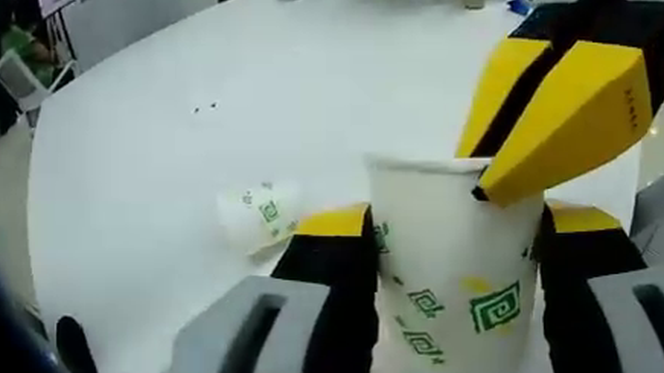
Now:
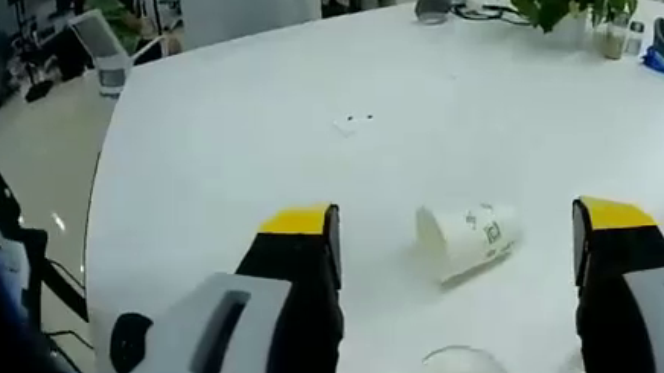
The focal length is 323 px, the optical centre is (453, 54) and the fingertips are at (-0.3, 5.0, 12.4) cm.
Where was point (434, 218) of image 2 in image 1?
[217, 203]
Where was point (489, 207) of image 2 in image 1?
[269, 186]
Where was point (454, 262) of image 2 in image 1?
[236, 242]
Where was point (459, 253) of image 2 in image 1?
[237, 234]
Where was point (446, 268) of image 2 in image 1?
[236, 246]
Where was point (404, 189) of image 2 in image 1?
[232, 171]
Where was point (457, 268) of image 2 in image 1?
[252, 246]
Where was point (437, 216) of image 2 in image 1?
[219, 202]
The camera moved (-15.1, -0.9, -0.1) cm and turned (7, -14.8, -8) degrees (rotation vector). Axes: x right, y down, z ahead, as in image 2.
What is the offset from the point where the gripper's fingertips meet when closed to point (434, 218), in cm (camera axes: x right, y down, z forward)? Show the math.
Match in image 1: (217, 203)
Lens distortion: too large to triangulate
Depth ~ 24.5 cm
Right of the camera ~ -1.6 cm
Down from the camera ~ 13.7 cm
Offset = (right, down, depth) - fingertips = (-1.6, 13.7, 24.5) - (-0.3, 5.0, 12.4) = (-1.3, 8.7, 12.1) cm
Is that point where the fingertips would close? no
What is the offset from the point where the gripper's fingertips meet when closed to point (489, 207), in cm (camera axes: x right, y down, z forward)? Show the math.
Match in image 1: (269, 186)
Lens distortion: too large to triangulate
Depth ~ 27.1 cm
Right of the camera ~ 3.3 cm
Down from the camera ~ 14.1 cm
Offset = (right, down, depth) - fingertips = (3.3, 14.1, 27.1) - (-0.3, 5.0, 12.4) = (3.6, 9.1, 14.7) cm
Is that point where the fingertips would close? no
